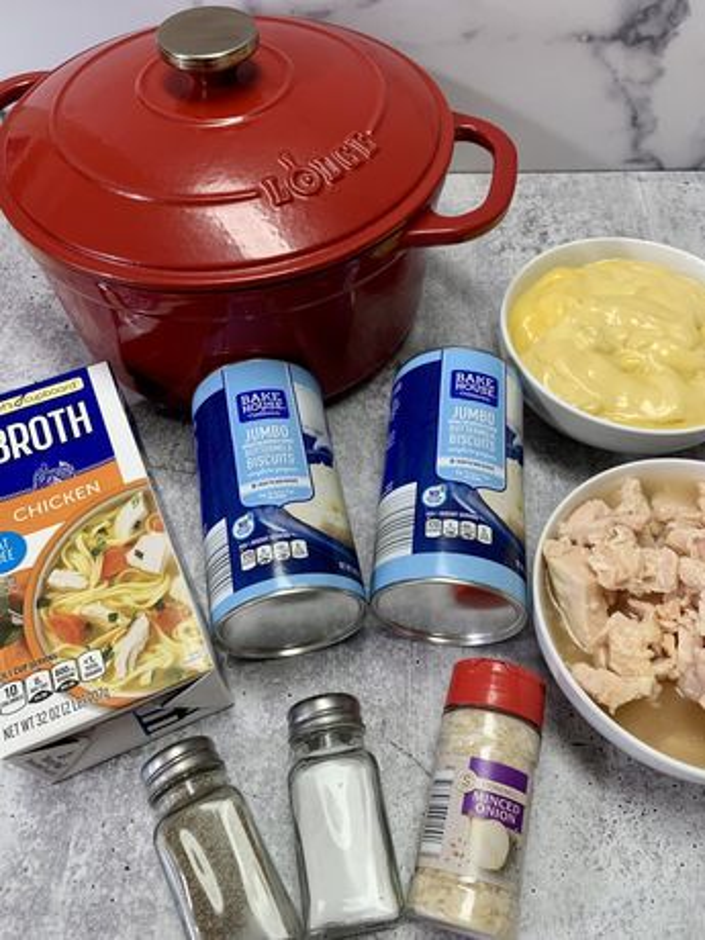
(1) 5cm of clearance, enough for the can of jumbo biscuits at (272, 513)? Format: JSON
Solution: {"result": false}
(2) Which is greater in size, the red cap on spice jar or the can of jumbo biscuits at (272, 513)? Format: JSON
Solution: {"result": "can of jumbo biscuits"}
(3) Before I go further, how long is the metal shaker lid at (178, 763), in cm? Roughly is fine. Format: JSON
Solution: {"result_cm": 3}
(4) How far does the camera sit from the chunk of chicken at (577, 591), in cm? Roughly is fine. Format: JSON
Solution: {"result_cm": 66}
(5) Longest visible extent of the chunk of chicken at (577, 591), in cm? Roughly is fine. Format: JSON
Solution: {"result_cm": 5}
